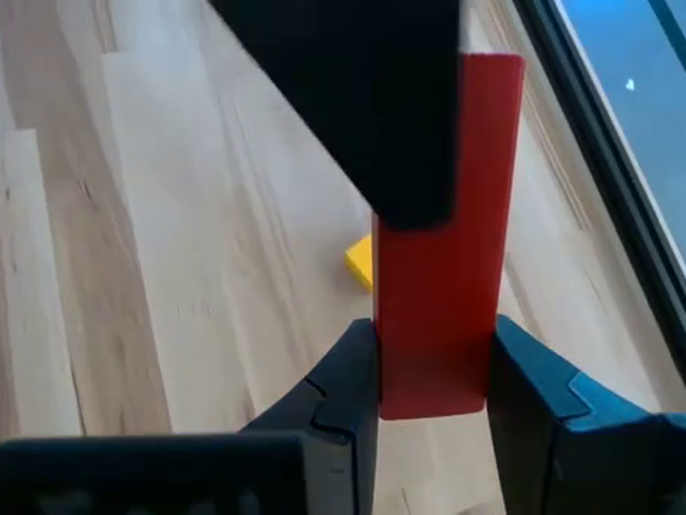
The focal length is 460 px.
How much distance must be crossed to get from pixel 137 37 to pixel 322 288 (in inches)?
8.46

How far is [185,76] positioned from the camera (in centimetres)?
32.4

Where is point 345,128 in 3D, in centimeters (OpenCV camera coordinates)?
(0.0, -1.8, 6.6)

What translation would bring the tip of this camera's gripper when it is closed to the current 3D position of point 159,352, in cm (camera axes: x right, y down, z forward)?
(-12.4, 3.5, 16.5)

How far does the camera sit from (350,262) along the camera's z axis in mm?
285

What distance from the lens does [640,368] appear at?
299 millimetres

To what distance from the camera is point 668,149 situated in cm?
143.2

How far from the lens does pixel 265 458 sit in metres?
0.037

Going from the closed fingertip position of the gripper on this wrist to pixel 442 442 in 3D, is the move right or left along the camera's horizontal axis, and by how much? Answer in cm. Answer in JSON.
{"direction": "right", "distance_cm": 4.0}

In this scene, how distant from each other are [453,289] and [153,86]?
0.297 m

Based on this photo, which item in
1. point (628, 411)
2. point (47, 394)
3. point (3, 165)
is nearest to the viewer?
point (628, 411)

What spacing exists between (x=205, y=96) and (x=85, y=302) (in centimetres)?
15.2

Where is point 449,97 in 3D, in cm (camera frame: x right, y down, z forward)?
(1.5, -2.2, 6.2)

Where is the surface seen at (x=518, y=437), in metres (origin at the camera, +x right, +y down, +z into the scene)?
(0.029, 0.030, 0.074)

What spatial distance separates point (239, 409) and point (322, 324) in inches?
2.66

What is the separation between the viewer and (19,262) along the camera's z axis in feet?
0.913

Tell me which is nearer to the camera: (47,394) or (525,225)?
(47,394)

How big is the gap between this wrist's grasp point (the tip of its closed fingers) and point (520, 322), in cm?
21.7

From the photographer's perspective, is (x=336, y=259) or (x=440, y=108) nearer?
(x=440, y=108)

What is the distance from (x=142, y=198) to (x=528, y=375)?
276 millimetres

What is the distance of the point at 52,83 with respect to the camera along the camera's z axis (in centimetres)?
31.2

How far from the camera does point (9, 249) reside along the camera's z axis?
0.918 feet

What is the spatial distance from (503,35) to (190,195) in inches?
10.79

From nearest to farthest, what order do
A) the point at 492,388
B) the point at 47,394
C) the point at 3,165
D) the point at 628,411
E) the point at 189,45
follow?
the point at 628,411
the point at 492,388
the point at 47,394
the point at 3,165
the point at 189,45

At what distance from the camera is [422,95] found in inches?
2.42

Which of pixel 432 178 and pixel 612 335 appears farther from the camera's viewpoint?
pixel 612 335

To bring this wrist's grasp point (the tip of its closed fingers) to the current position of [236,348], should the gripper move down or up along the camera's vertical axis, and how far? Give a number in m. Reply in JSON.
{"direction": "down", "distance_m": 0.034}
